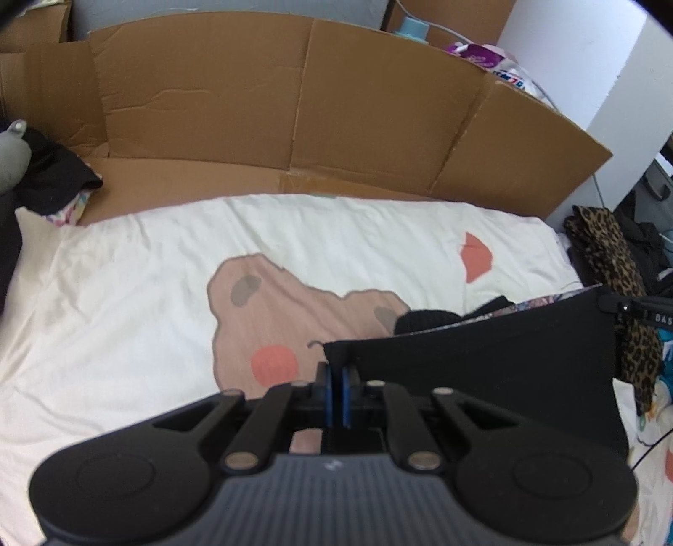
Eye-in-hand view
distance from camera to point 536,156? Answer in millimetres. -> approx. 336 mm
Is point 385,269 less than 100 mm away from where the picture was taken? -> no
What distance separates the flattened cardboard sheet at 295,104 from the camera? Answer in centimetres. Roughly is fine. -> approx. 34 cm
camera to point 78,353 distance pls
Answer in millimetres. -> approx. 203 mm
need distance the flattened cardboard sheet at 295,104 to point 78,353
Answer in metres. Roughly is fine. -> approx. 0.37 m
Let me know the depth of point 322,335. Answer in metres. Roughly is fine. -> approx. 0.26 m
